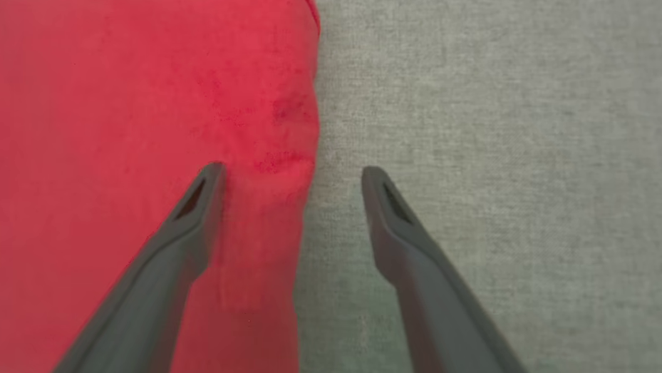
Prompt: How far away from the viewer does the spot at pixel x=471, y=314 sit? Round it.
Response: approx. 7 cm

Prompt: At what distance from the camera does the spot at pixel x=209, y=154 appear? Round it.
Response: approx. 11 cm

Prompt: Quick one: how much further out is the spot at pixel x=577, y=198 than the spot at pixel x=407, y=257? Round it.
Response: approx. 5 cm

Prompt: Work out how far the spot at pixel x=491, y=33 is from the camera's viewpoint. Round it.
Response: approx. 14 cm

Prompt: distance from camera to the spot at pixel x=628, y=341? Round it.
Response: approx. 13 cm

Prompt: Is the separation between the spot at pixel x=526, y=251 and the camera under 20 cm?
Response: yes

